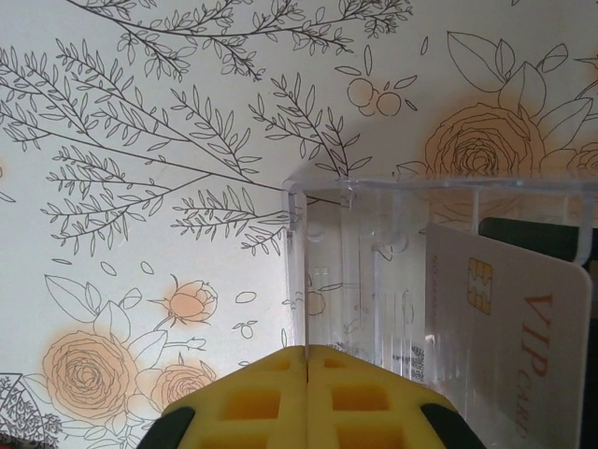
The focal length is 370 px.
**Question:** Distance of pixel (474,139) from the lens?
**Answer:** 12.5 centimeters

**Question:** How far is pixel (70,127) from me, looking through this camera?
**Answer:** 13.3 centimeters

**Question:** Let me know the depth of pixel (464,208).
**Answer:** 12.7 centimeters

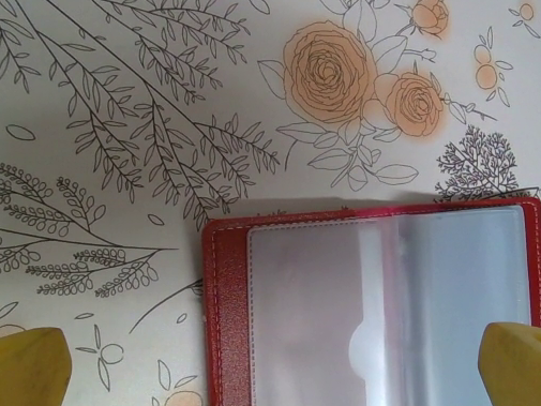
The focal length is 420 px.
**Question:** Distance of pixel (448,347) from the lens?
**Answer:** 18.0 centimeters

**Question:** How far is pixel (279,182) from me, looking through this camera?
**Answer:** 15.2 centimeters

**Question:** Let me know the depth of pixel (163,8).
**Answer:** 13.6 centimeters

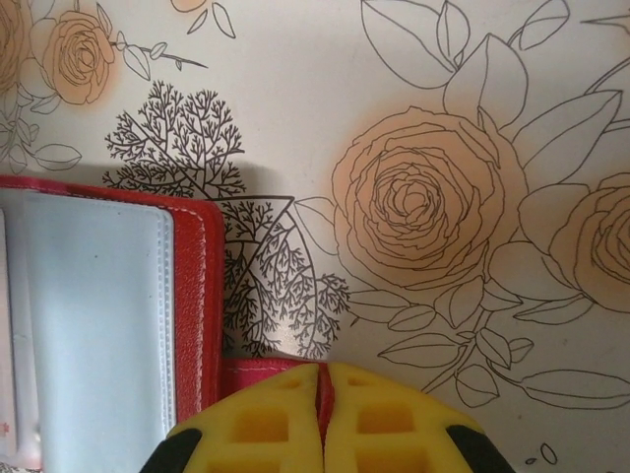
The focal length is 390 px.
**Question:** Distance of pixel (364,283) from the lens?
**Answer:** 8.9 centimeters

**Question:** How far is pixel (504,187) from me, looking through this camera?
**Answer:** 7.7 centimeters

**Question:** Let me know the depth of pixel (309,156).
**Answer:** 9.0 centimeters

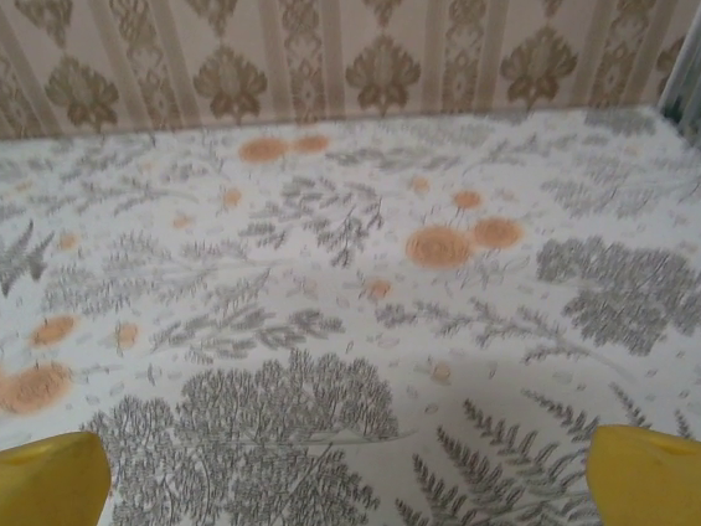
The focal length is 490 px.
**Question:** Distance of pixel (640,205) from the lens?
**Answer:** 33.4 centimeters

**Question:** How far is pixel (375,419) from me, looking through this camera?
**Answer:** 22.8 centimeters

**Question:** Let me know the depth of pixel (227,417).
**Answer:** 23.2 centimeters

